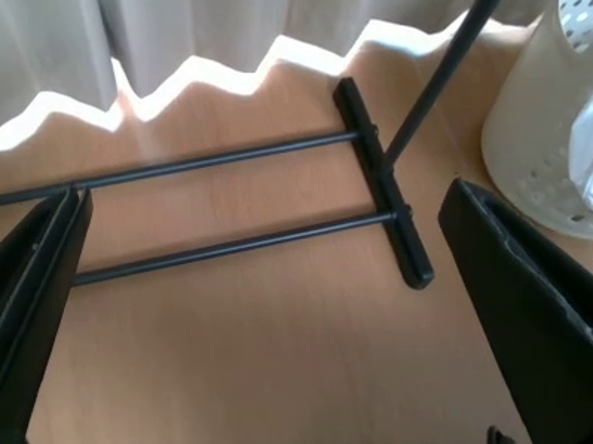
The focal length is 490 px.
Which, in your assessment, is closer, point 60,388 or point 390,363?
point 60,388

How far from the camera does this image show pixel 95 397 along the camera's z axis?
2.195 feet

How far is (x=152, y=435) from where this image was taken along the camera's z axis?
66.0 cm

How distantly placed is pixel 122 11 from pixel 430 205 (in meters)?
0.591

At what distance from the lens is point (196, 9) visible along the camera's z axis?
793mm

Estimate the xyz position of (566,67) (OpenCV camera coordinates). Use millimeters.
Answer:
(346, -201, 680)

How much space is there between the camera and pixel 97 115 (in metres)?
0.864

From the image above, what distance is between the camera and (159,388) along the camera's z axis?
0.689m

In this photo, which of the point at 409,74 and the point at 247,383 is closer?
the point at 247,383

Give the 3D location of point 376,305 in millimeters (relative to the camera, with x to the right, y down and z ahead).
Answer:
(123, 131, 794)

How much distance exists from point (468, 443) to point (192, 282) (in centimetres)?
46.3

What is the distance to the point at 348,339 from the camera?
0.763 meters

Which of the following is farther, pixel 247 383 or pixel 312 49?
pixel 312 49

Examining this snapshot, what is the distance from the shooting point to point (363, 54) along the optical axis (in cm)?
102.0

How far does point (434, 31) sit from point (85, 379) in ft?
2.966

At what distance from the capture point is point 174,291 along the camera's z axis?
2.468 ft

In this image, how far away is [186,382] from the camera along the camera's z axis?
69.8 centimetres

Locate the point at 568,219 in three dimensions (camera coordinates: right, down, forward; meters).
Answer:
(0.424, -0.005, 0.830)

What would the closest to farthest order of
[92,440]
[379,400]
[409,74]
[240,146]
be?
[92,440]
[379,400]
[240,146]
[409,74]

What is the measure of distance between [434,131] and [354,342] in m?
0.439

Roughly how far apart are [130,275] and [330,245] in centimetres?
33.1

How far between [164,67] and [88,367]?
0.521m

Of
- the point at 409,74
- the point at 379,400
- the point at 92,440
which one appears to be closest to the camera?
the point at 92,440
